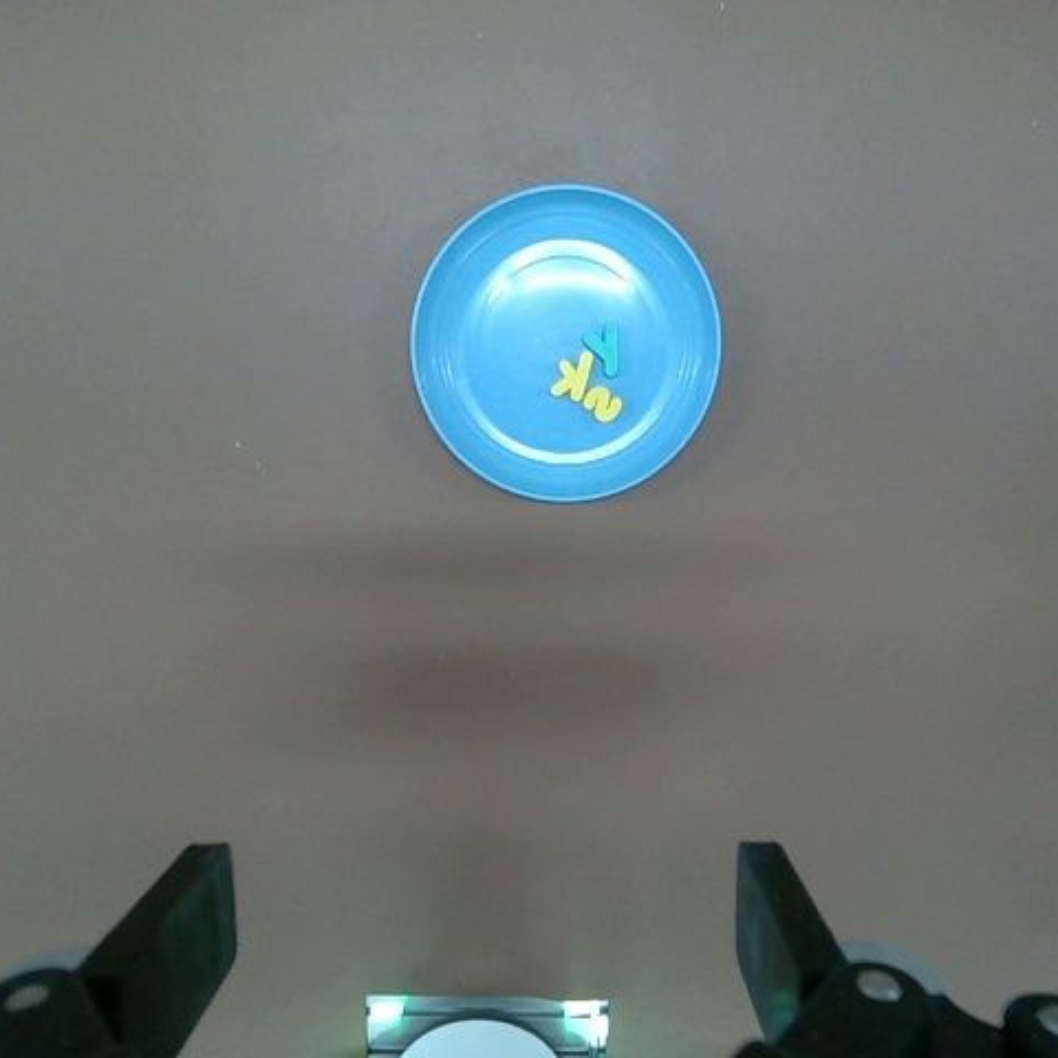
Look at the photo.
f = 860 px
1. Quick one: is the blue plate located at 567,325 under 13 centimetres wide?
Nope.
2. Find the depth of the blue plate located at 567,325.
That's 557 millimetres.
